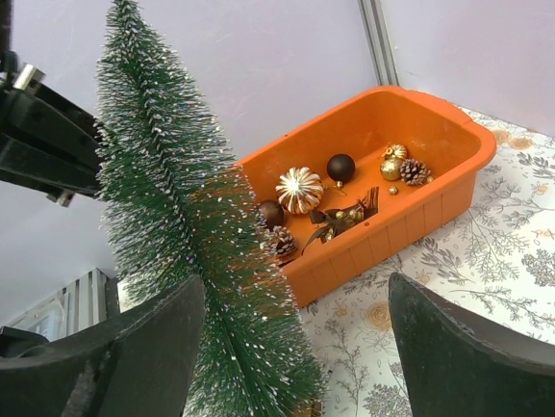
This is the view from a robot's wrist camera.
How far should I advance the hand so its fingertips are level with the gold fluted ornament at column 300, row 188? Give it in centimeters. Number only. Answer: 34.4
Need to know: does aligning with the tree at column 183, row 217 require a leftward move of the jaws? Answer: yep
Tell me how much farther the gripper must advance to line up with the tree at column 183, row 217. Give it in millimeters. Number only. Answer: 75
